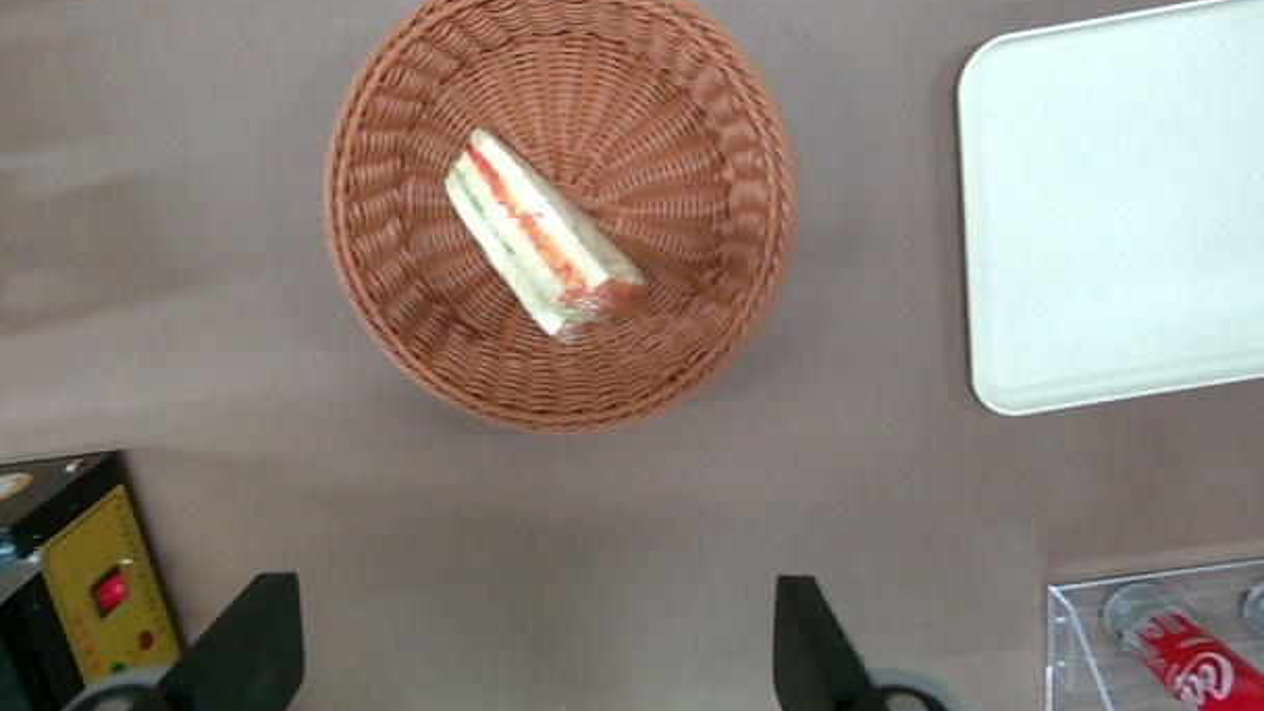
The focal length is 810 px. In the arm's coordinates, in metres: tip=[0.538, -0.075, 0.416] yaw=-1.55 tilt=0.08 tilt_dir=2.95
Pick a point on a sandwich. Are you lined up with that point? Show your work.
Sandwich: pixel (541, 238)
Going straight down, the gripper lands at: (588, 294)
Gap right in the image: about -0.026 m
Gap up in the image: about 0.028 m
Image right, in the arm's axes = (cos(yaw), sin(yaw)) = (cos(-1.55), sin(-1.55)) = (0.021, -1.000)
Image up, in the arm's axes = (-sin(yaw), cos(yaw)) = (1.000, 0.021)
Move = gap right * image right + gap up * image up = -0.026 * (0.021, -1.000) + 0.028 * (1.000, 0.021) = (0.027, 0.027) m
Goal = tip + move = (0.538, -0.075) + (0.027, 0.027) = (0.565, -0.048) m
Distance to move = sqrt(0.027^2 + 0.027^2) = 0.038 m
Lined up (within 0.02 m)? 0.038 >= 0.02, so no
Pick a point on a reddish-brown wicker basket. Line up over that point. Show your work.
Reddish-brown wicker basket: pixel (412, 90)
Going straight down, the gripper lands at: (588, 294)
Gap right in the image: about -0.112 m
Gap up in the image: about 0.113 m
Image right, in the arm's axes = (cos(yaw), sin(yaw)) = (cos(-1.55), sin(-1.55)) = (0.021, -1.000)
Image up, in the arm's axes = (-sin(yaw), cos(yaw)) = (1.000, 0.021)
Move = gap right * image right + gap up * image up = -0.112 * (0.021, -1.000) + 0.113 * (1.000, 0.021) = (0.111, 0.114) m
Goal = tip + move = (0.538, -0.075) + (0.111, 0.114) = (0.649, 0.039) m
Distance to move = sqrt(0.111^2 + 0.114^2) = 0.159 m
Already lined up (within 0.02 m)? 0.159 >= 0.02, so no
